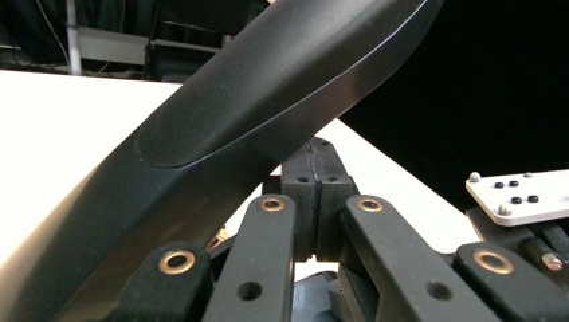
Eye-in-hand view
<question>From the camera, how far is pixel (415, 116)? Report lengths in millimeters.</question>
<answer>1089 mm</answer>
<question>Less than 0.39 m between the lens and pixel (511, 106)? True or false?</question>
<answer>false</answer>
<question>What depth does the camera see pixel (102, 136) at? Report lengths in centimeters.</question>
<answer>33.0 cm</answer>
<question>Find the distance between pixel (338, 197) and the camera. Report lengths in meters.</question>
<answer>0.083 m</answer>
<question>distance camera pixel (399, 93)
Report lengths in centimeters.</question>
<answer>112.9 cm</answer>
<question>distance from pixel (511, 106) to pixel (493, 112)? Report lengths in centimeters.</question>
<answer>4.8 cm</answer>
